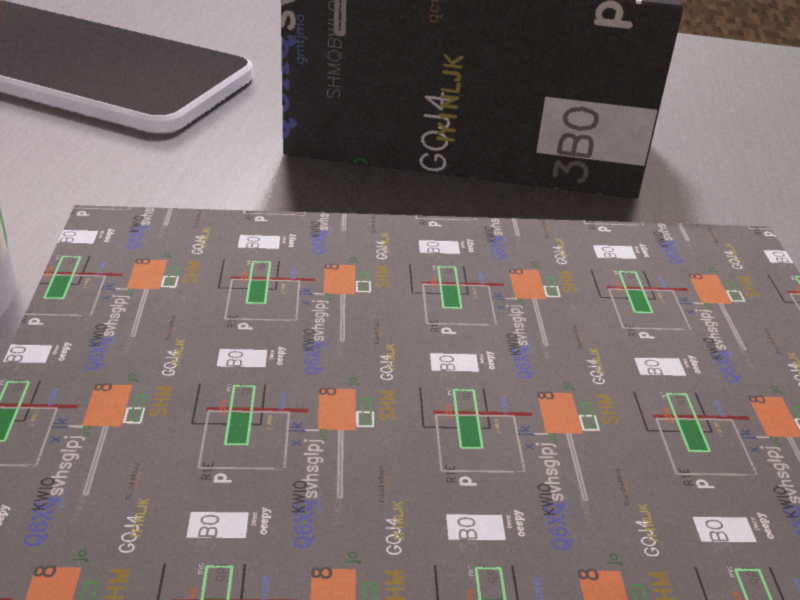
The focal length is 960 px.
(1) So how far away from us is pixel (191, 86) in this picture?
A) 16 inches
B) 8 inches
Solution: A) 16 inches
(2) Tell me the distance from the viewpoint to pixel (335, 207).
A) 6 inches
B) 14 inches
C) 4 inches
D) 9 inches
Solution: B) 14 inches
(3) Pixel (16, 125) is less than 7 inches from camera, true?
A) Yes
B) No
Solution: B) No
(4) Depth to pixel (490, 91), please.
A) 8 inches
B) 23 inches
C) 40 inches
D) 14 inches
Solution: D) 14 inches
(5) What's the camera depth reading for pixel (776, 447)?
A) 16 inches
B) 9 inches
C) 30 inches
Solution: B) 9 inches
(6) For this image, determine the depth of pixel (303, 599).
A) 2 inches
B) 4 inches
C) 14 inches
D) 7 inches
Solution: D) 7 inches
